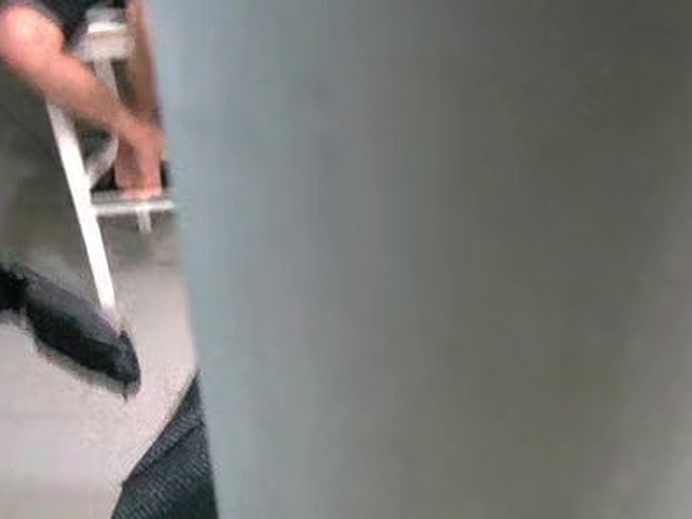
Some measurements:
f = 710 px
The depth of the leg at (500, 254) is 48 mm.
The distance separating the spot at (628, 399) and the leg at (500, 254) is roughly 14 mm.
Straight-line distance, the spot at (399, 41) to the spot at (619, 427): 31 mm.
